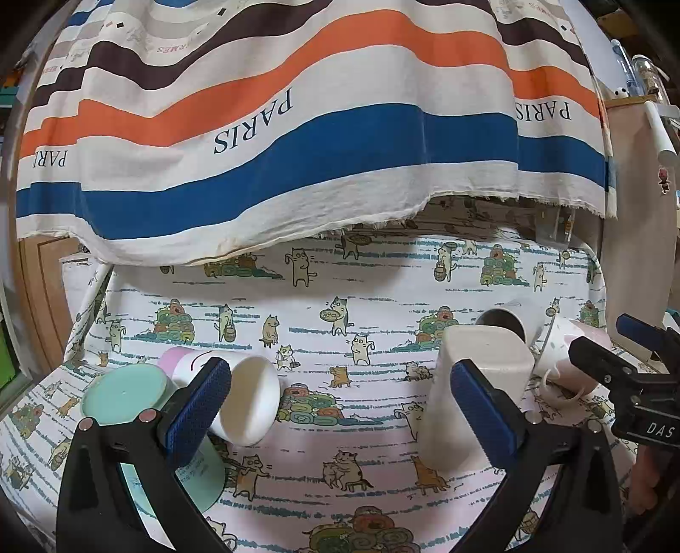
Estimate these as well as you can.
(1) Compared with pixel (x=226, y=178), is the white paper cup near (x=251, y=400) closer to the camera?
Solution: Yes.
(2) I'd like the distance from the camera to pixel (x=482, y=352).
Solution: 14.5 centimetres.
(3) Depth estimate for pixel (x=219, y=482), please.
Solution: 13.4 centimetres.
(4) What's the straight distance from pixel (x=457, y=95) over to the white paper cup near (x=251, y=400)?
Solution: 41.5 centimetres.
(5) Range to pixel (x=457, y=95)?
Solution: 24.6 centimetres.
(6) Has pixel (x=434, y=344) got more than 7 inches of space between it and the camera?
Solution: Yes.
